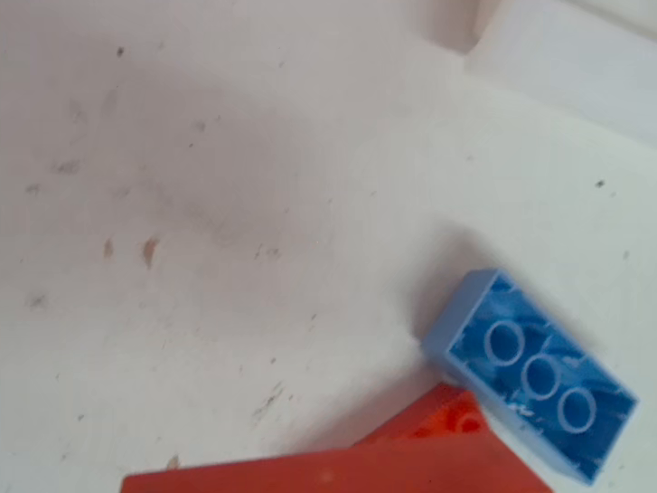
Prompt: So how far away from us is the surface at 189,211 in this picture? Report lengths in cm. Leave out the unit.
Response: 19.4

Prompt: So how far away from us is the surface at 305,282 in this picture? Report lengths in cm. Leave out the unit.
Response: 20.3

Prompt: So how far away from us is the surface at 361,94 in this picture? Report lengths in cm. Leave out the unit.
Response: 21.3

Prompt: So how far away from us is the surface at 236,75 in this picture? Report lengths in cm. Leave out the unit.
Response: 20.1

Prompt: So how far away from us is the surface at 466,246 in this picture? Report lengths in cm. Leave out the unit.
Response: 22.0

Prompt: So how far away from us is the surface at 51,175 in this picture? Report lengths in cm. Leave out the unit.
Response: 18.3

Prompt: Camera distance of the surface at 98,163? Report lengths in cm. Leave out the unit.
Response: 18.7

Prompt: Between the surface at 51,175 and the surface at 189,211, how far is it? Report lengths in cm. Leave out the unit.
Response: 4.3

